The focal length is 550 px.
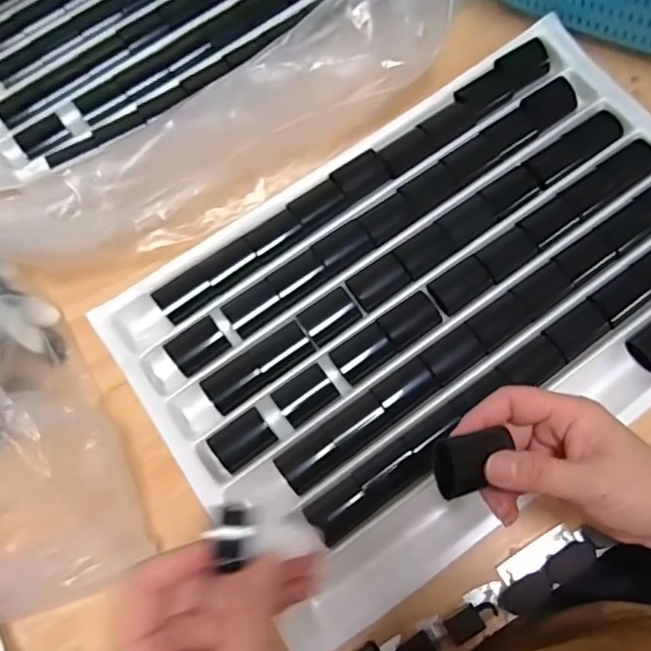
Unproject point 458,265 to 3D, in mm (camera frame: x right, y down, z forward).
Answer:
(117, -47, 462)

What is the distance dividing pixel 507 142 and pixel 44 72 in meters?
0.46

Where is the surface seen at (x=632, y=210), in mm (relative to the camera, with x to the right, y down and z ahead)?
(268, -96, 459)

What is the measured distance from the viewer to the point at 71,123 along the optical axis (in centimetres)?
59.5

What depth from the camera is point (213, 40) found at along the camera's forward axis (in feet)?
1.98

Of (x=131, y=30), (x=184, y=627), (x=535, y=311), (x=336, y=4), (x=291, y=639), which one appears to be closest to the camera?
(x=184, y=627)

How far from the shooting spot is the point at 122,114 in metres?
0.59

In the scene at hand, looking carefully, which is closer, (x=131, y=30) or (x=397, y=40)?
(x=397, y=40)

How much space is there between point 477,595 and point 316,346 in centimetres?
23.3

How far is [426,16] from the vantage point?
1.766ft

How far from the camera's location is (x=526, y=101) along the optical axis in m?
0.52

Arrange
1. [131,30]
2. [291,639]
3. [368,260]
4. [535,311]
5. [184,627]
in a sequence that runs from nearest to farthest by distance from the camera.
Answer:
[184,627], [291,639], [535,311], [368,260], [131,30]

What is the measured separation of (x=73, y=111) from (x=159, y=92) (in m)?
0.08

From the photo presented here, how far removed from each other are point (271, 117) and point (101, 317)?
0.22 metres

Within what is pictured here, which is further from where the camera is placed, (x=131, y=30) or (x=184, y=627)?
(x=131, y=30)

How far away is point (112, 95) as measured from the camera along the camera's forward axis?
0.61m

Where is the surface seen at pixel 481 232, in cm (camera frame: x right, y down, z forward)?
(13.8, -7.5, 47.2)

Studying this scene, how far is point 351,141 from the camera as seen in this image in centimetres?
54.5

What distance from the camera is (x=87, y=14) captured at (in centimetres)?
65.0

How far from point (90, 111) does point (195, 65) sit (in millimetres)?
109

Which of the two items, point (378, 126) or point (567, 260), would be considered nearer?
point (567, 260)

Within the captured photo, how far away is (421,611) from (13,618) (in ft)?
1.02

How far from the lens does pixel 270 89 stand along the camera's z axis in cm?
50.3
